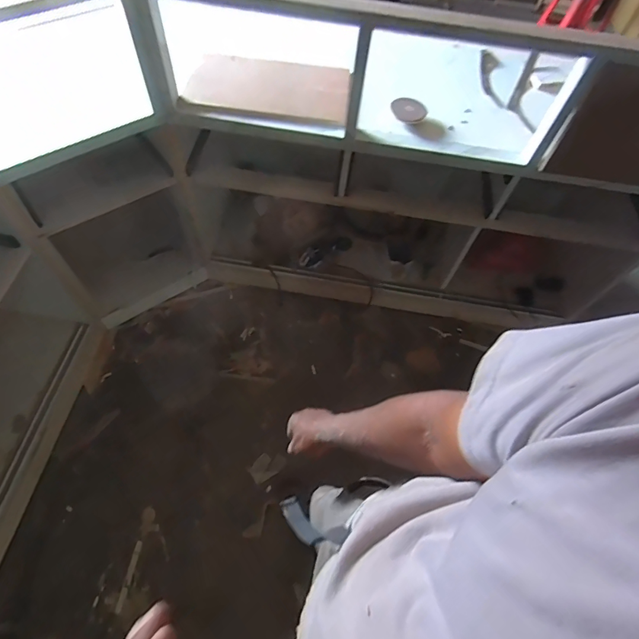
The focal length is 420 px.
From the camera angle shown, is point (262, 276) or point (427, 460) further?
point (262, 276)

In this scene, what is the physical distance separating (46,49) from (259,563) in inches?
57.16

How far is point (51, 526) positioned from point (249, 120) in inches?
52.89

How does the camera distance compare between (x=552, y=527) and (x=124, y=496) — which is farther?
(x=124, y=496)

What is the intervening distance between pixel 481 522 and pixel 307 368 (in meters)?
1.346

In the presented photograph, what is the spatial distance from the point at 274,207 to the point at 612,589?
1639 mm

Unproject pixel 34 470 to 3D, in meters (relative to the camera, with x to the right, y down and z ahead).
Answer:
(-0.924, 0.487, 1.339)

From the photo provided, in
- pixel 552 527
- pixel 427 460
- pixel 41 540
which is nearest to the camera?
pixel 552 527

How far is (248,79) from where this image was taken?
45.14 inches

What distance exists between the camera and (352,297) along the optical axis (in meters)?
1.684

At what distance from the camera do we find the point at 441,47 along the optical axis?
1092 millimetres

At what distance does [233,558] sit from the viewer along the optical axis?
1.278 metres

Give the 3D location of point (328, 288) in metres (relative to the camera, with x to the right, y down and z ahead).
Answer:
(0.034, -0.127, 1.670)

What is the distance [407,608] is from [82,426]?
1477mm

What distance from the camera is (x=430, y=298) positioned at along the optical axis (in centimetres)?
165.1

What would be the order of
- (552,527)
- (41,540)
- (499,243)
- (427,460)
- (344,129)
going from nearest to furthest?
(552,527) → (427,460) → (344,129) → (41,540) → (499,243)

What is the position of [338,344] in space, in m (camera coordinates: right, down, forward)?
(0.069, 0.090, 1.561)

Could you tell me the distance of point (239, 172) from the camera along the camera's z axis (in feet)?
4.375

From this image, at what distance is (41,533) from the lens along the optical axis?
4.183 ft

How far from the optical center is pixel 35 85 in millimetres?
912

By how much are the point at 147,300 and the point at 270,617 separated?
116.5 centimetres

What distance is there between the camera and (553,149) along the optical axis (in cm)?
100.9

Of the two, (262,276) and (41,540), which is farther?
(262,276)
